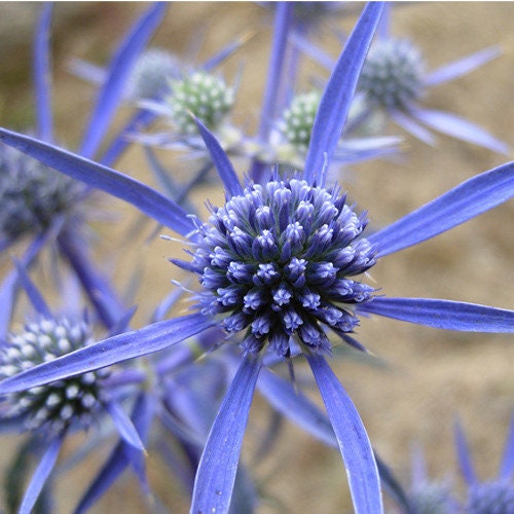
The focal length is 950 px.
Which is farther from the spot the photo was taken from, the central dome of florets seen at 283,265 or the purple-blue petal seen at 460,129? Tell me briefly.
Farther: the purple-blue petal
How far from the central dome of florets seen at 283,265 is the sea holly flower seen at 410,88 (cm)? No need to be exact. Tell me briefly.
Straight line: 5 centimeters.
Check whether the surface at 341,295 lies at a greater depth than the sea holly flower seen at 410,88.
no
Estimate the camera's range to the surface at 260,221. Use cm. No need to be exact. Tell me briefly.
Depth: 10 centimeters.
